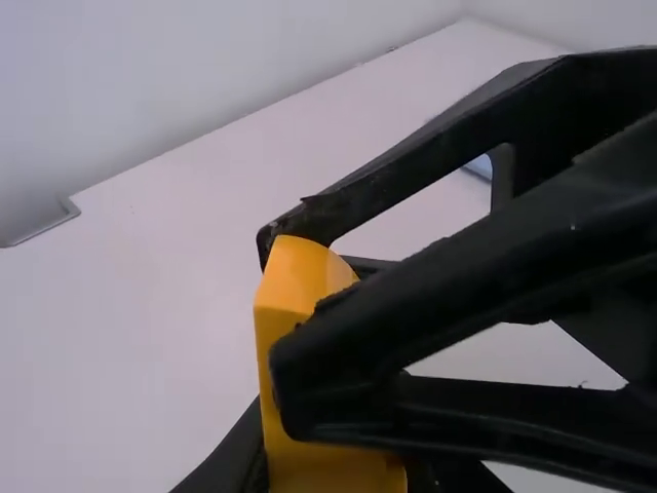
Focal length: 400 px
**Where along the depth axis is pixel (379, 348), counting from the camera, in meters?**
about 0.048 m

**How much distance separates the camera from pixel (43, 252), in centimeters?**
about 33.1 cm

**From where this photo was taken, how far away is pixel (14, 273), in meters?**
about 0.314 m

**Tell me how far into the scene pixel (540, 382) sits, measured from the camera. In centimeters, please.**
about 28.3 cm

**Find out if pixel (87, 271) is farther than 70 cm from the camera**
no

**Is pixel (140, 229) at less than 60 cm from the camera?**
yes

